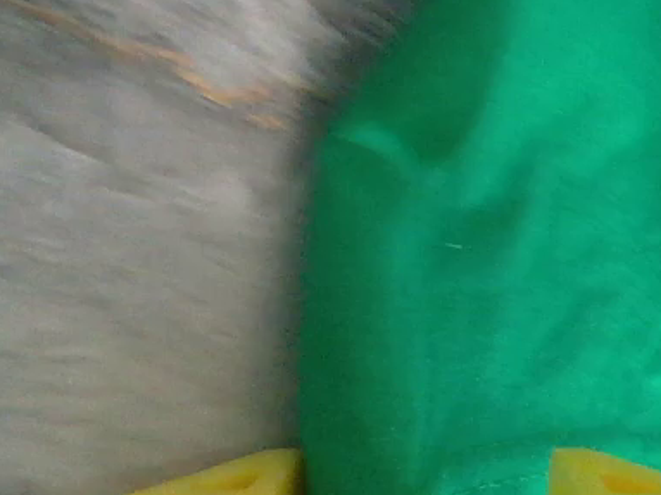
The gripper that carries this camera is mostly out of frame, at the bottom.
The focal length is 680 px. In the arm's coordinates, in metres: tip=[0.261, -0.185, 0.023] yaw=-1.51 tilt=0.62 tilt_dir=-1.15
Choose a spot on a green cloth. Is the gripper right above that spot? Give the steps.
Green cloth: pixel (639, 206)
Going straight down, the gripper lands at: (428, 486)
Error right in the picture ≈ 0.042 m
Error up in the picture ≈ 0.035 m
Picture right, in the arm's axes = (cos(yaw), sin(yaw)) = (cos(-1.51), sin(-1.51)) = (0.061, -0.998)
Picture up, in the arm's axes = (-sin(yaw), cos(yaw)) = (0.998, 0.061)
Move = error right × picture right + error up × picture up = 0.042 × (0.061, -0.998) + 0.035 × (0.998, 0.061) = (0.037, -0.040) m
Goal = tip + move = (0.261, -0.185) + (0.037, -0.040) = (0.298, -0.225) m
Distance to move = √(0.037² + (-0.040)²) = 0.054 m
Lined up (within 0.02 m)? 0.054 ≥ 0.02, so no
